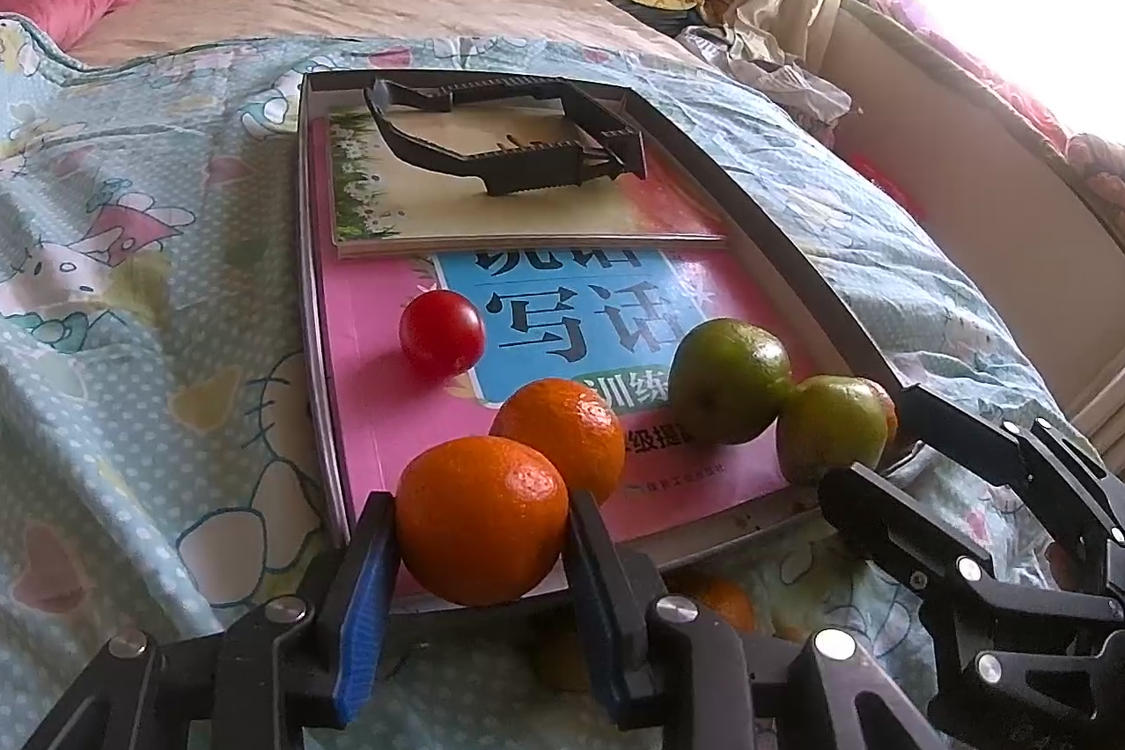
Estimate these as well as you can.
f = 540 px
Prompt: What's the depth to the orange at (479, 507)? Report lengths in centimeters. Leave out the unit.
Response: 10.0

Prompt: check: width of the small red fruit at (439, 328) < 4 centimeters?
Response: yes

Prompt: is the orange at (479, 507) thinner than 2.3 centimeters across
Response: no

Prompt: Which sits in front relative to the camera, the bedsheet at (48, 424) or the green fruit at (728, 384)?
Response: bedsheet

